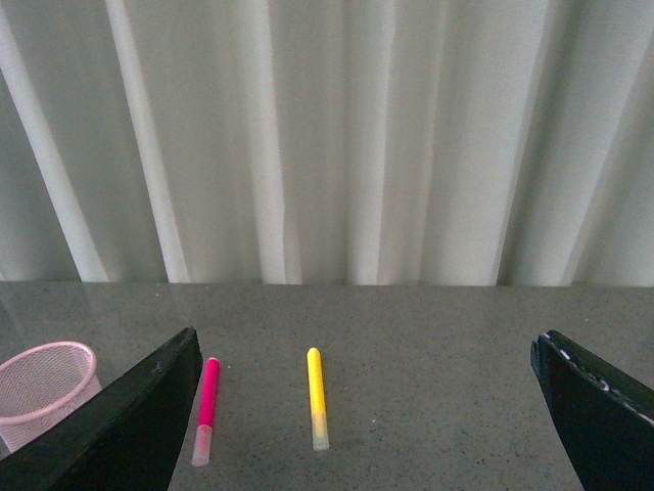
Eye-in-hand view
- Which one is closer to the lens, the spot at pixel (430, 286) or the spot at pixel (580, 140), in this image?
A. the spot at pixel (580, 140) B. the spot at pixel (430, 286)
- A. the spot at pixel (580, 140)
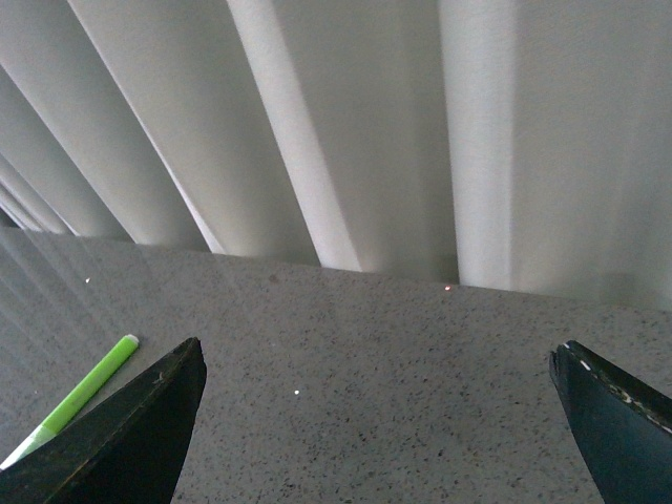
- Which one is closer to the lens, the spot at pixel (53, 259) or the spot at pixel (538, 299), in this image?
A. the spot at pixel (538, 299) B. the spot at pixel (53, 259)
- A. the spot at pixel (538, 299)
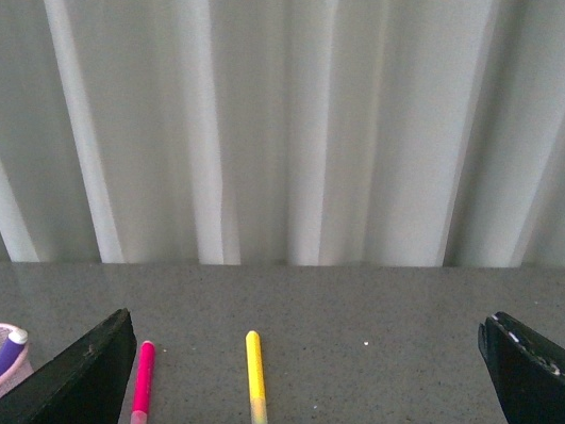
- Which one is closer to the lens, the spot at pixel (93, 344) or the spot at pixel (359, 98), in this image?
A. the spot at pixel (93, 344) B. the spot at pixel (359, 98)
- A. the spot at pixel (93, 344)
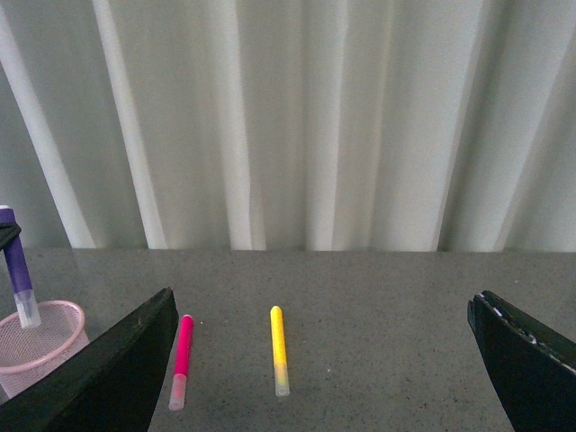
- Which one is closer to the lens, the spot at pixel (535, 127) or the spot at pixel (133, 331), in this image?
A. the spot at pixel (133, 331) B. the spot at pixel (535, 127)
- A. the spot at pixel (133, 331)
